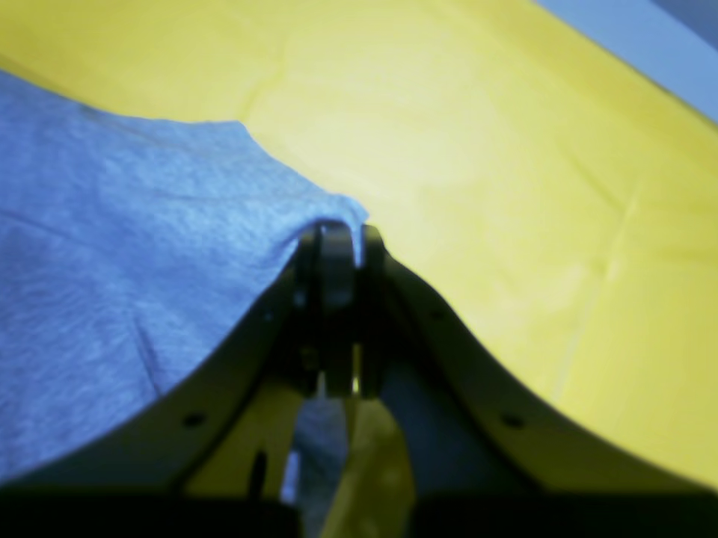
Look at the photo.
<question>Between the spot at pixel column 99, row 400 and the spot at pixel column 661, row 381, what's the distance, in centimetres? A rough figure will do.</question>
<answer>My estimate is 33 cm.</answer>
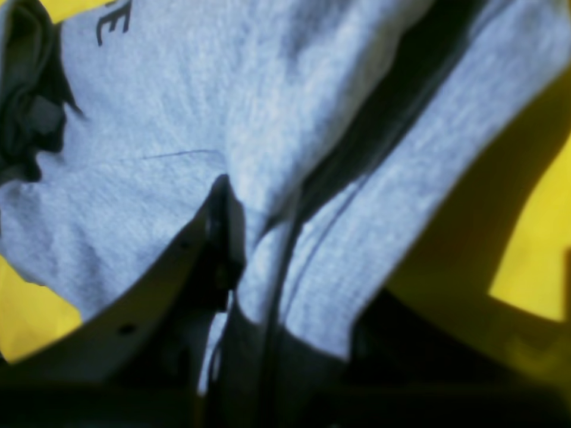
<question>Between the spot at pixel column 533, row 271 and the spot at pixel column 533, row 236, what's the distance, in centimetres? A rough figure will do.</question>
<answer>My estimate is 1 cm.</answer>
